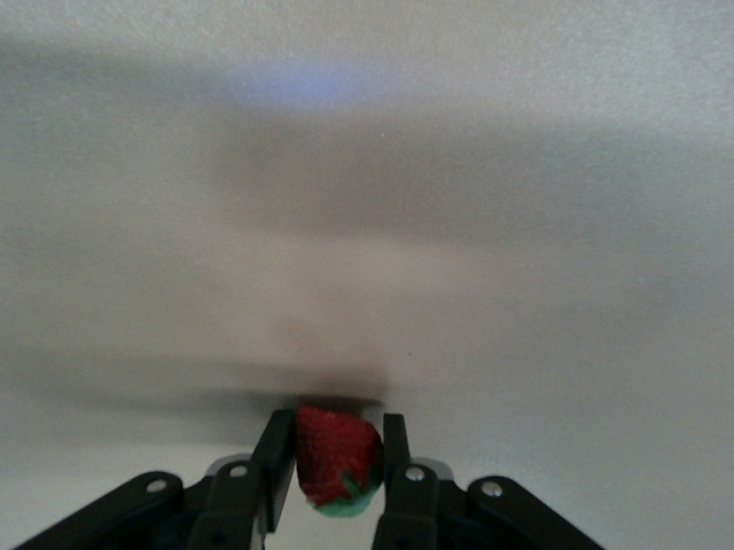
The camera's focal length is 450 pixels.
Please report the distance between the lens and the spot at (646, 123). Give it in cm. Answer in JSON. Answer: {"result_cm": 12.4}
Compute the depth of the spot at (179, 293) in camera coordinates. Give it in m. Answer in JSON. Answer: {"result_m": 0.134}
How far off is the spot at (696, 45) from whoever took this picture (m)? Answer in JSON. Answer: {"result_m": 0.116}
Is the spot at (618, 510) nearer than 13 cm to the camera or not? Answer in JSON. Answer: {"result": false}
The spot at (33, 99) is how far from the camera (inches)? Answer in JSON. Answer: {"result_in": 4.3}
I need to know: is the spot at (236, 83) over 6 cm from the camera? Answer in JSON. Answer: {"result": true}
